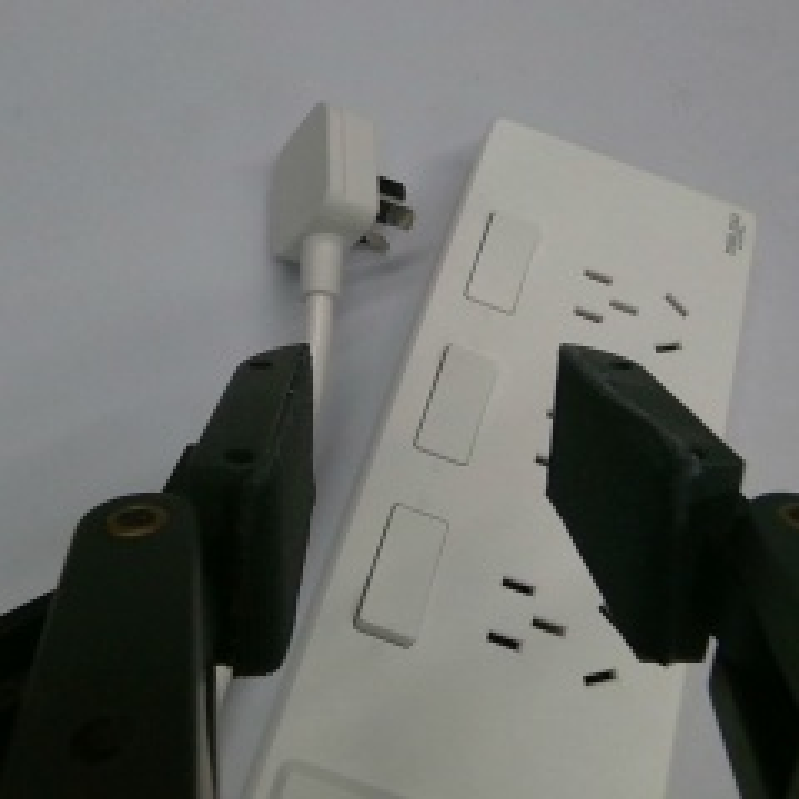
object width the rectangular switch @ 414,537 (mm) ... 13
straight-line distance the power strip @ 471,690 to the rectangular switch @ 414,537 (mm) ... 35
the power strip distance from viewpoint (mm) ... 154
